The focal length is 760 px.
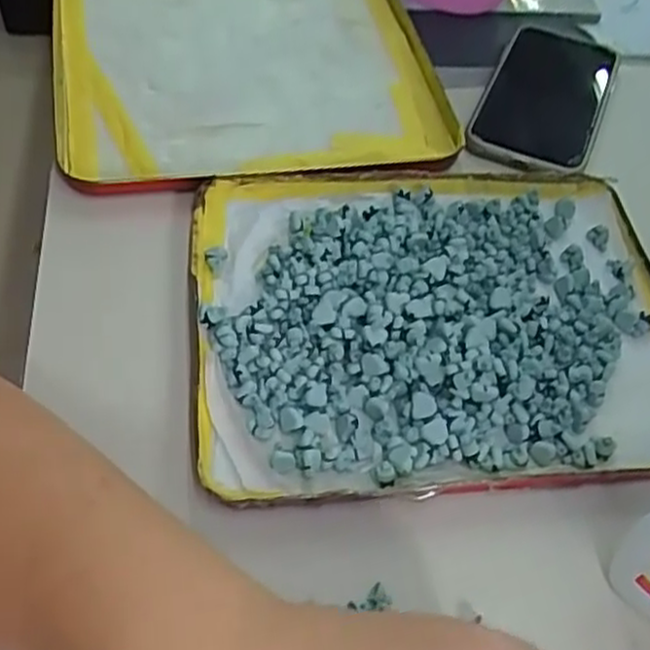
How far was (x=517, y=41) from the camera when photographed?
576 mm

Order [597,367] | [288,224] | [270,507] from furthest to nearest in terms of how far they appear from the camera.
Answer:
[288,224] → [597,367] → [270,507]

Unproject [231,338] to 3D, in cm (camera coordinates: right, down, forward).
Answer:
(-4.5, 0.6, 37.0)

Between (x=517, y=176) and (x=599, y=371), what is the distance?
0.477ft

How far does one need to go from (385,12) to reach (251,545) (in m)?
0.384

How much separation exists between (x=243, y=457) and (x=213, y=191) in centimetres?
16.9

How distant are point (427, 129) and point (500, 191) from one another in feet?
0.258

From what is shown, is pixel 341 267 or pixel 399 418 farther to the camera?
pixel 341 267

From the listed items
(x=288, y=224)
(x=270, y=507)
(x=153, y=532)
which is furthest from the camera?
(x=288, y=224)

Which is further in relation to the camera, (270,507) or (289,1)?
(289,1)

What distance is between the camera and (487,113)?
0.520m

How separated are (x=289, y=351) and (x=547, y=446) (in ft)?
0.421

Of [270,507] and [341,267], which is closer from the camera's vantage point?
[270,507]

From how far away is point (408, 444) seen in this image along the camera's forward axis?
1.110 ft

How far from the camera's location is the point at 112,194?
44.1cm

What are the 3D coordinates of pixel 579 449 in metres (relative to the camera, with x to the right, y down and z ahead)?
(0.118, 0.057, 0.347)

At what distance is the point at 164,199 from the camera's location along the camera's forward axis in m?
0.451

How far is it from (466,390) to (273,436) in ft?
0.300

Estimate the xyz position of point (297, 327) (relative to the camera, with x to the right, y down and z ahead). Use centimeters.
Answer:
(-1.4, 0.1, 37.7)

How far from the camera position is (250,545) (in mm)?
317

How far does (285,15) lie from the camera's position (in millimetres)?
563

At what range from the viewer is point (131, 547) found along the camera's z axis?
0.782 feet

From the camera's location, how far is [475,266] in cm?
40.6
